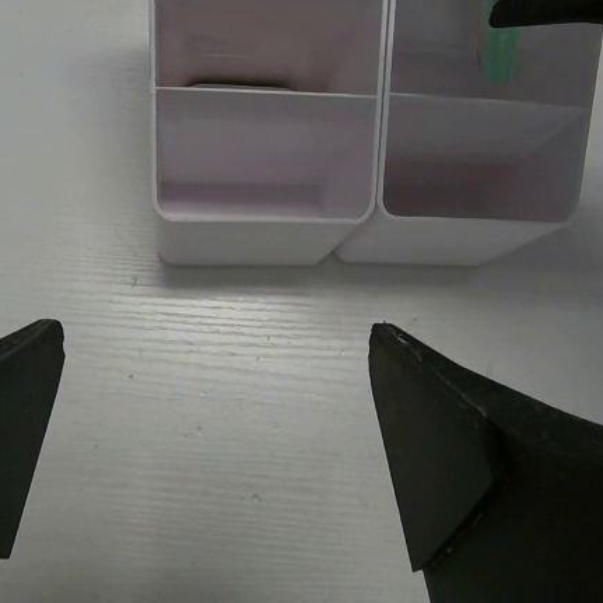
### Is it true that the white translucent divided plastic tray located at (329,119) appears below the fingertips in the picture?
No.

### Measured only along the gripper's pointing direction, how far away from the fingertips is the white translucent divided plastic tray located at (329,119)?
12.0 cm.

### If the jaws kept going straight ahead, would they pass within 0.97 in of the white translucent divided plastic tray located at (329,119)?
No.

